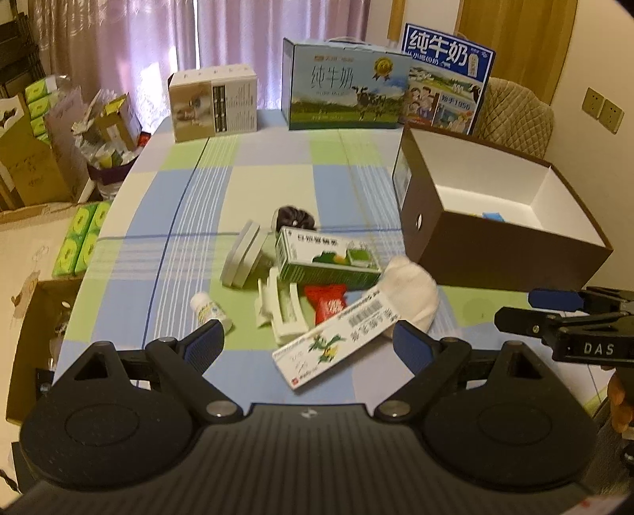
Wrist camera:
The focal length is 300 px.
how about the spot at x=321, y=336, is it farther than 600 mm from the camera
Nope.
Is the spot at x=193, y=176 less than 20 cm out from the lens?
Nope.
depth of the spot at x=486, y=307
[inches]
That's 14 in.
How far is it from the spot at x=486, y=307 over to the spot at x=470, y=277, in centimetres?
My estimate is 5 cm.
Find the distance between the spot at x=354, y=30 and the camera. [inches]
Roughly 46 in from the viewpoint.
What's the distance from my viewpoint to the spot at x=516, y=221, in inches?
About 19 in from the camera.
